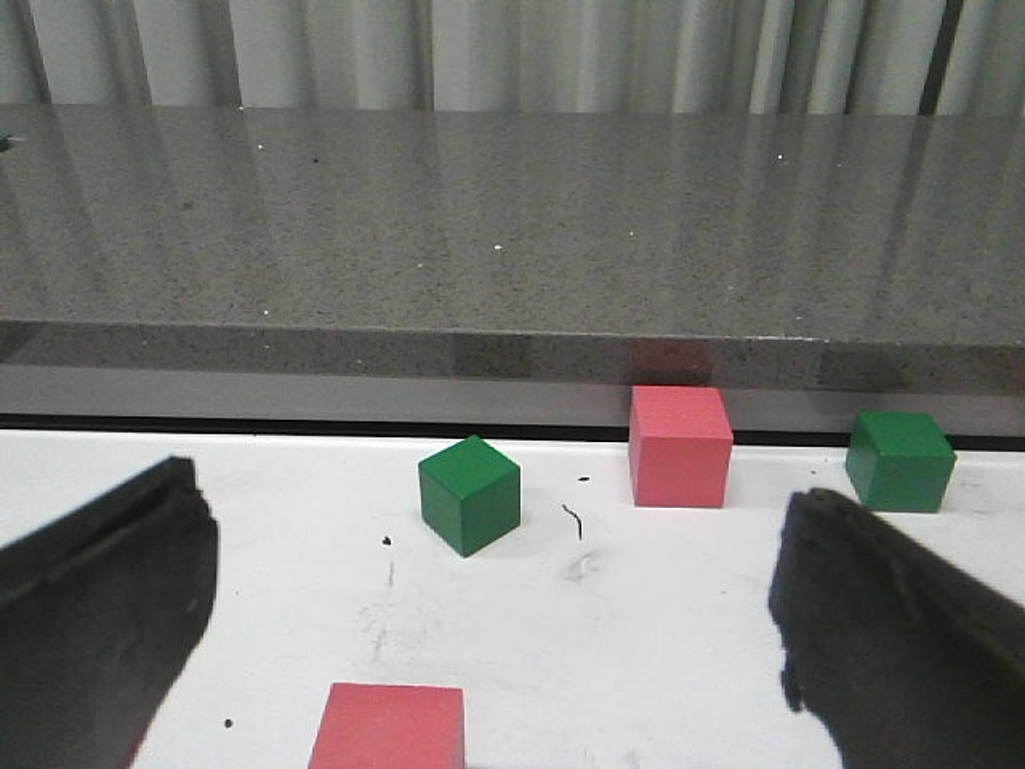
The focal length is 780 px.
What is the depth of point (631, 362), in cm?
56.1
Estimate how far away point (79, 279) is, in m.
0.630
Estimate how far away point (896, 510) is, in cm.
52.9
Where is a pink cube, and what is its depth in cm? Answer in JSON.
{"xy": [681, 436], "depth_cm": 50.3}
